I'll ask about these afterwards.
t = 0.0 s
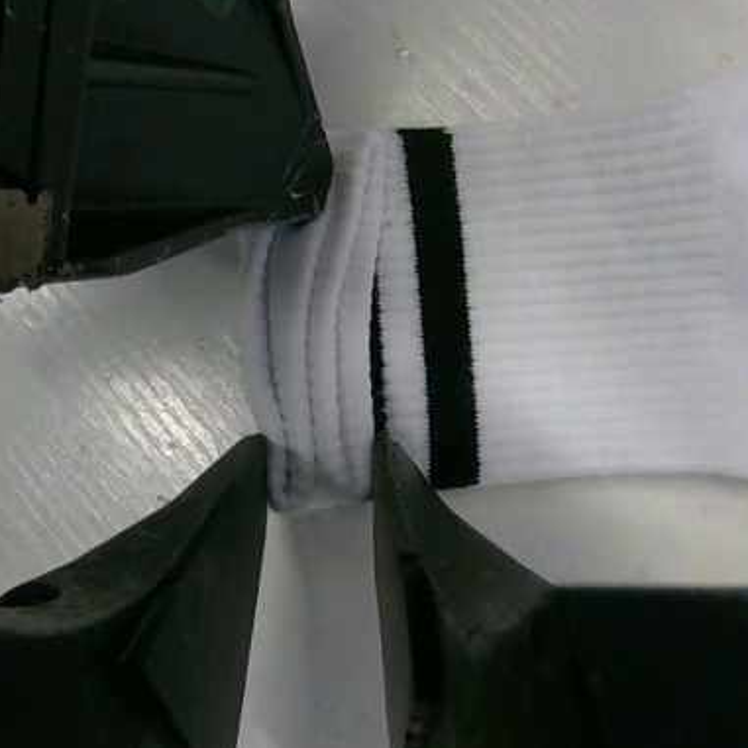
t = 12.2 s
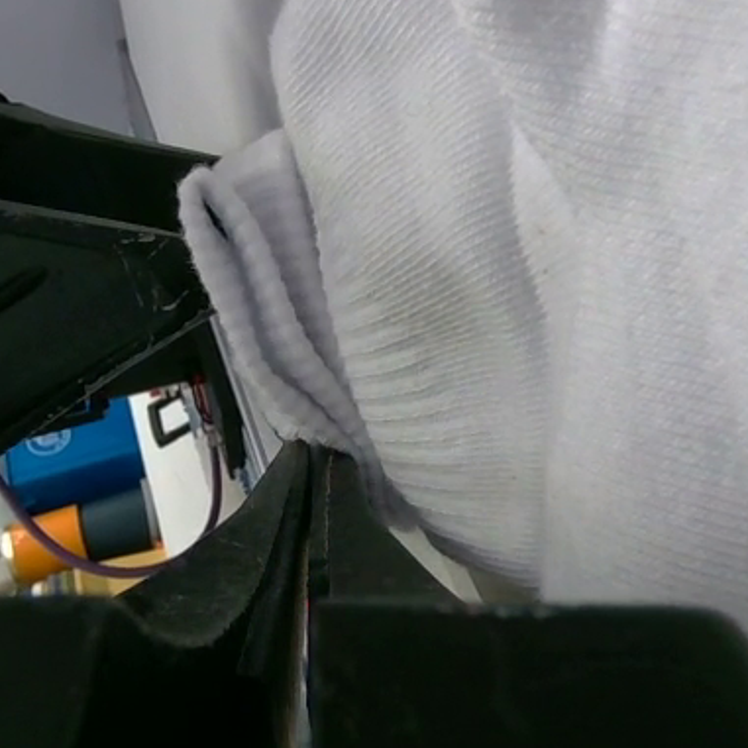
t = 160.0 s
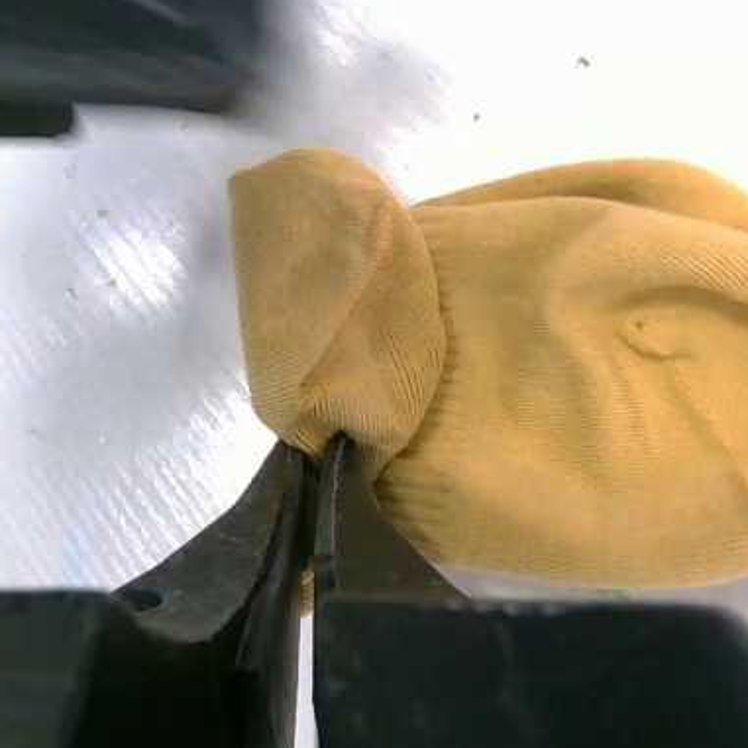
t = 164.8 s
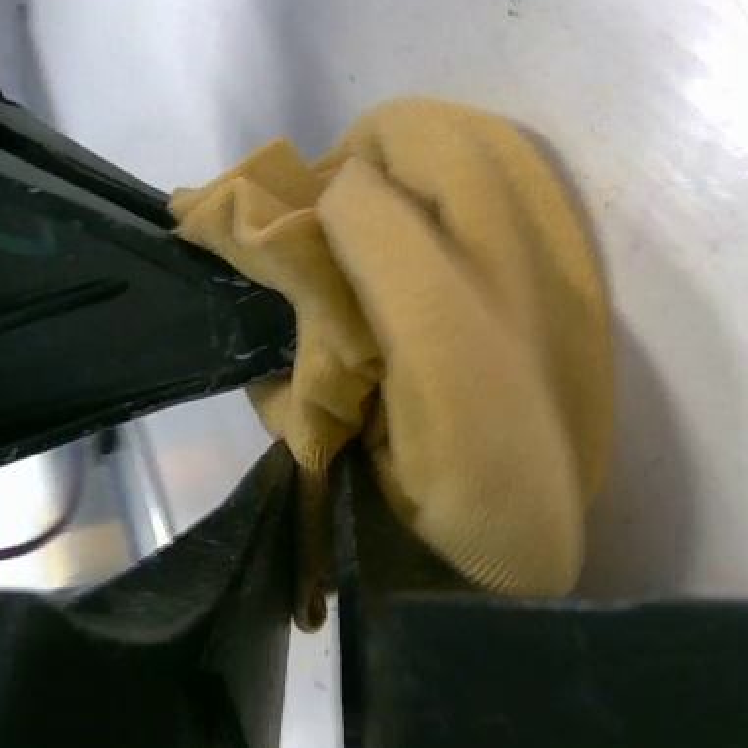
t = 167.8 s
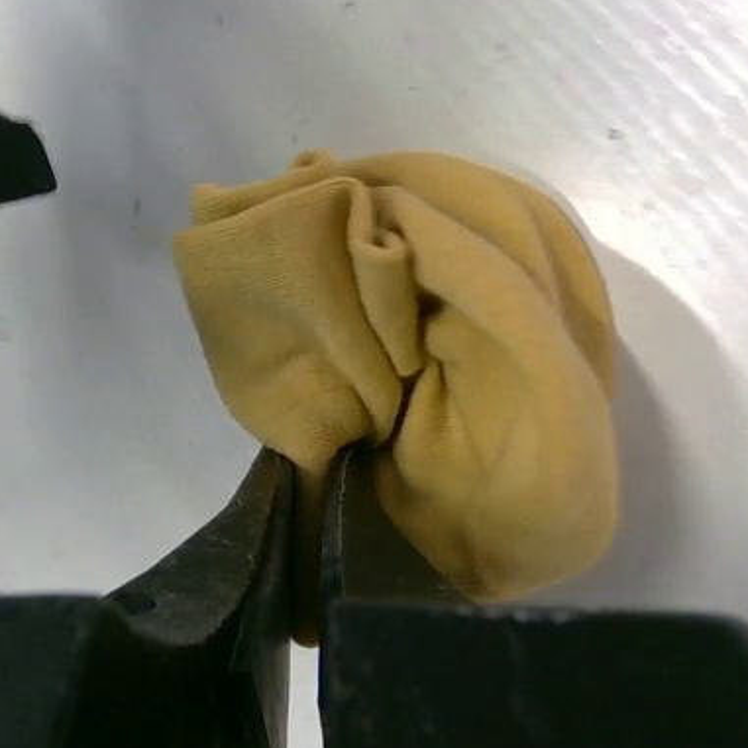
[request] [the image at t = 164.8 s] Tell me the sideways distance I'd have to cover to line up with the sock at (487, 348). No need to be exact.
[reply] Right: 2 centimetres.
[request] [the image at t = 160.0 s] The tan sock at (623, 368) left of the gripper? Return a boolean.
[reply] False
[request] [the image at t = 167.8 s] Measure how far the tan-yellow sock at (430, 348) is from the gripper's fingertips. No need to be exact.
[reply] 4 centimetres.
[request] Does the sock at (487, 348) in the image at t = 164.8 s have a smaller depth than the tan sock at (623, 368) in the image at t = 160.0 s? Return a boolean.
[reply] True
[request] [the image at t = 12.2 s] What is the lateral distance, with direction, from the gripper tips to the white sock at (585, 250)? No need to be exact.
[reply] Right: 3 centimetres.
